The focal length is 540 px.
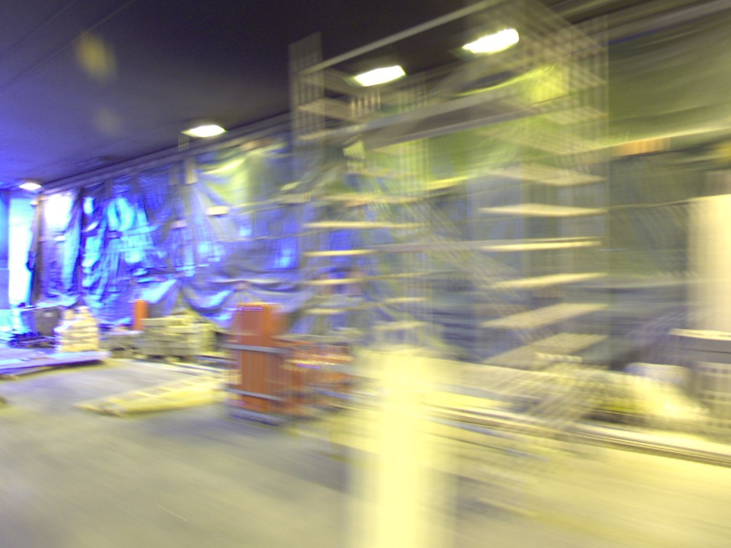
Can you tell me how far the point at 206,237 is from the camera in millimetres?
11301

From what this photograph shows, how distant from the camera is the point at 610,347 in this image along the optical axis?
6106 millimetres

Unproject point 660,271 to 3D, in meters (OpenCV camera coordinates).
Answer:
(3.22, -0.03, 5.84)

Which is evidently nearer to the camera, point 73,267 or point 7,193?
point 73,267

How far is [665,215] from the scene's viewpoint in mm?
5854

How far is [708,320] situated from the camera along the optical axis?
546cm

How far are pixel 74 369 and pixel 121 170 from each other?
18.1 feet

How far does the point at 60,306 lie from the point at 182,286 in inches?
212

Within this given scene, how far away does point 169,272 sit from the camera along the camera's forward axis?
39.9ft

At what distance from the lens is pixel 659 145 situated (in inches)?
231

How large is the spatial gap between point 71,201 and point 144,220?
403 centimetres

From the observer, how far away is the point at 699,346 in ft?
17.1

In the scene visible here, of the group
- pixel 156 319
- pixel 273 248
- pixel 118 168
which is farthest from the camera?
pixel 118 168

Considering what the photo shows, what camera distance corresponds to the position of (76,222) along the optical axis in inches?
598

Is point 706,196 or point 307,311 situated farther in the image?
point 307,311

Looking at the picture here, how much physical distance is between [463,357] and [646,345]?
235 centimetres

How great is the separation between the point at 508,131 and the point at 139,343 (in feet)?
30.1

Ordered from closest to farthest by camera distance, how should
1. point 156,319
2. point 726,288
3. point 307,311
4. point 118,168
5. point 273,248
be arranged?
1. point 726,288
2. point 307,311
3. point 273,248
4. point 156,319
5. point 118,168

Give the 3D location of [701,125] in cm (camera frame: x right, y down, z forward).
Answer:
(356, -153, 567)

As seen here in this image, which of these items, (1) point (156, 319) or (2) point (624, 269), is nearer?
(2) point (624, 269)

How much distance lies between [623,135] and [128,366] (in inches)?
355

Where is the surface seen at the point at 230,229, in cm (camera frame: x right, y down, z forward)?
(-271, -86, 1084)

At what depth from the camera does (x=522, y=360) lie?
6.72 meters
